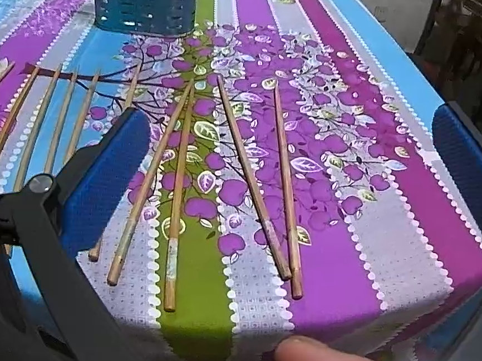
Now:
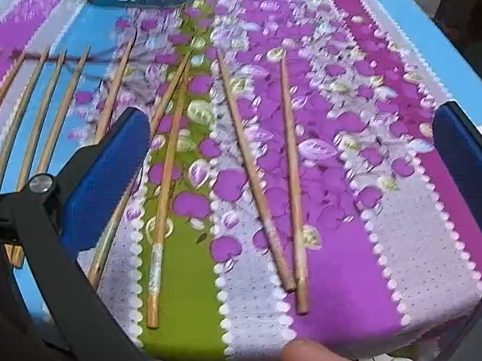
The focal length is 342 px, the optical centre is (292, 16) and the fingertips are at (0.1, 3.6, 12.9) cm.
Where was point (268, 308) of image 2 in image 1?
[268, 293]
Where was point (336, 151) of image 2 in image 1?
[323, 167]
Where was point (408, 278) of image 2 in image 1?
[384, 271]
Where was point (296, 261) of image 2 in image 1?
[291, 255]
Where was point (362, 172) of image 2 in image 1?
[345, 185]
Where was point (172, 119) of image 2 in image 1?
[180, 136]
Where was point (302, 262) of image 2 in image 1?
[296, 256]
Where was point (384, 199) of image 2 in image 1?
[363, 208]
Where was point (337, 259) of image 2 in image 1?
[325, 254]
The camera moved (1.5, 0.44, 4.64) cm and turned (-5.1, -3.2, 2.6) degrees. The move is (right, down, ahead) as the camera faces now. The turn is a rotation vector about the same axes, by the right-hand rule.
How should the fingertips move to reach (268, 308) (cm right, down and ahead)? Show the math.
Match in image 1: (268, 293)
Lens distortion: too large to triangulate
Estimated depth ≈ 13.3 cm
Right of the camera ≈ -1.2 cm
Down from the camera ≈ 15.7 cm
From the fingertips = (right, down, depth) - fingertips = (-1.2, 15.7, 13.3) - (0.1, 3.6, 12.9) = (-1.3, 12.1, 0.4) cm
Would the fingertips close on that exact spot? no
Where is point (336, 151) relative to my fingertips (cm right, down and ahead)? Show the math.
Match in image 1: (323, 167)
Lens distortion: too large to triangulate
Estimated depth ≈ 24.4 cm
Right of the camera ≈ 3.4 cm
Down from the camera ≈ 10.2 cm
From the fingertips = (right, down, depth) - fingertips = (3.4, 10.2, 24.4) - (0.1, 3.6, 12.9) = (3.3, 6.6, 11.5) cm
Would the fingertips close on that exact spot? no
